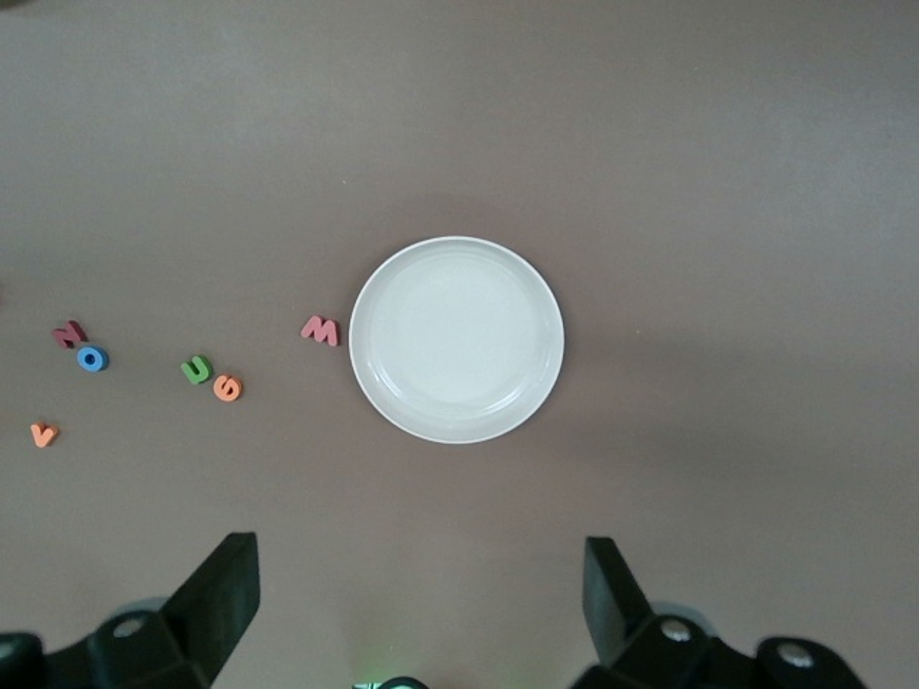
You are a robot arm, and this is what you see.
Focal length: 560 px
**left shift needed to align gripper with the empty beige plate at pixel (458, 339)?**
no

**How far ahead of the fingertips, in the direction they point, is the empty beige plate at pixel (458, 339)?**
14.7 inches

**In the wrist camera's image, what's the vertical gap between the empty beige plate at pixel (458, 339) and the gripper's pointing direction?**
0.9 inches up

